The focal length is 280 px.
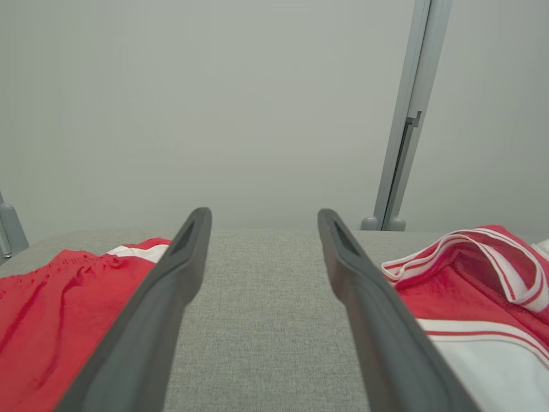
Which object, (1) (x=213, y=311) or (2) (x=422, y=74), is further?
(2) (x=422, y=74)

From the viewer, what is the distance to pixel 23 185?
0.708 meters

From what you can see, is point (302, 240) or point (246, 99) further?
point (246, 99)

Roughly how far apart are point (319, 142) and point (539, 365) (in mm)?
530

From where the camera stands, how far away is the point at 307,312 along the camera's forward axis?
10.49 inches

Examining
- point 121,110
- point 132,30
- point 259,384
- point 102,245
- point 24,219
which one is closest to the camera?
point 259,384

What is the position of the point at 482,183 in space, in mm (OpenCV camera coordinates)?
(508, -55, 677)

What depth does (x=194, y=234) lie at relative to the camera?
0.290 ft

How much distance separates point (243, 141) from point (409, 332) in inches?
24.40

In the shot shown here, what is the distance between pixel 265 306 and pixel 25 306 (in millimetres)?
200

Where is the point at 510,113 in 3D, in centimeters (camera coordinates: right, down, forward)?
(52.4, -20.5, 60.4)

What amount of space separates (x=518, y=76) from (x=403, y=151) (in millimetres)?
274

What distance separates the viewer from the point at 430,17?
0.537 metres

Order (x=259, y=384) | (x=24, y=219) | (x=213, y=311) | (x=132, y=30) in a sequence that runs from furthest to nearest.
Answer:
1. (x=24, y=219)
2. (x=132, y=30)
3. (x=213, y=311)
4. (x=259, y=384)

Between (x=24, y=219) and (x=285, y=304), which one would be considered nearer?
(x=285, y=304)

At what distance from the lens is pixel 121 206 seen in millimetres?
728

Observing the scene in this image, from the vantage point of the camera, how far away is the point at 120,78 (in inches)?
23.23

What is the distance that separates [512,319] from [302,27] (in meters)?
0.566

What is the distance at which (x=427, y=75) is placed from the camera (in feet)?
1.904

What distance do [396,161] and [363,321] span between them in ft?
2.222

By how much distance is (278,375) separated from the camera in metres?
0.211

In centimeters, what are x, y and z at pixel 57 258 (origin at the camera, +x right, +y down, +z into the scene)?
(-24.4, 6.0, 31.2)

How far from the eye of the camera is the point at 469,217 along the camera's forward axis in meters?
0.719
